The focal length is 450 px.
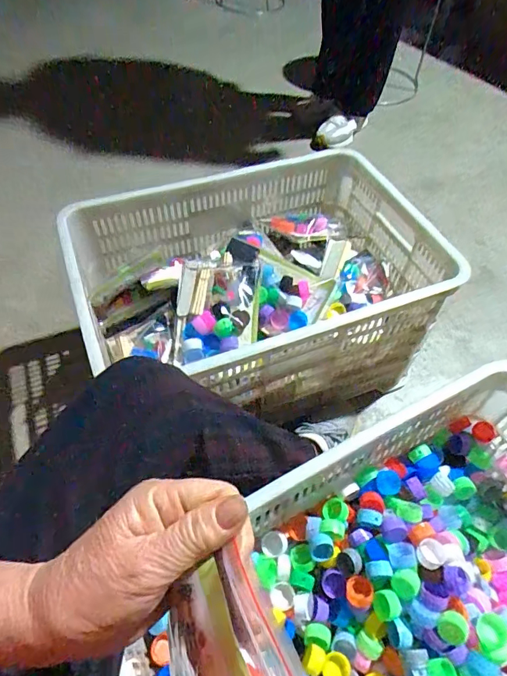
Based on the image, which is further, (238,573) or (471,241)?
(471,241)

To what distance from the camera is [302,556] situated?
59.3 centimetres

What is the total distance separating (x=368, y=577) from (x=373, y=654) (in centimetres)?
8.9

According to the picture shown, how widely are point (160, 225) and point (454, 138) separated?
1173mm

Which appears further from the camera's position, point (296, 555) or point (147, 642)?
point (296, 555)

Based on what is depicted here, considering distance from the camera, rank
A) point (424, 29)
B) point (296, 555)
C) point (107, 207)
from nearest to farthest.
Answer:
point (296, 555) → point (107, 207) → point (424, 29)

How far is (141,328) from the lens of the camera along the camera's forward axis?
781 millimetres

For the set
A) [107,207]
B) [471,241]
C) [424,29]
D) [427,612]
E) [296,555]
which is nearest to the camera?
[427,612]

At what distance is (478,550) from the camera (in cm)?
62.6

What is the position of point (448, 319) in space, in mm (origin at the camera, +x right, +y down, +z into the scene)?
(454, -43, 1049)

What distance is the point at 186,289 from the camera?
773mm

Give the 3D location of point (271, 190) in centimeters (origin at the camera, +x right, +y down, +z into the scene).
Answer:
(3.6, -29.3, 89.5)

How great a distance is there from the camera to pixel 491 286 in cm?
110.1

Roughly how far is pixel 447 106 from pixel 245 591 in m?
1.778

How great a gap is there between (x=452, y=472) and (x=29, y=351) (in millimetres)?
836

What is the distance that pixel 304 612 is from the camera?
0.567 m

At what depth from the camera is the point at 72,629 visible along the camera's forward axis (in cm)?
21.2

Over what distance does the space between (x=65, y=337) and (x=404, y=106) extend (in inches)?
53.80

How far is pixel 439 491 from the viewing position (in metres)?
0.643

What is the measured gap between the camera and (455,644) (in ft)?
1.660

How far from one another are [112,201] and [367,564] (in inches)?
26.90

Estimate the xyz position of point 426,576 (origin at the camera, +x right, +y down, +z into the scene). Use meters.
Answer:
(0.210, 0.289, 0.546)
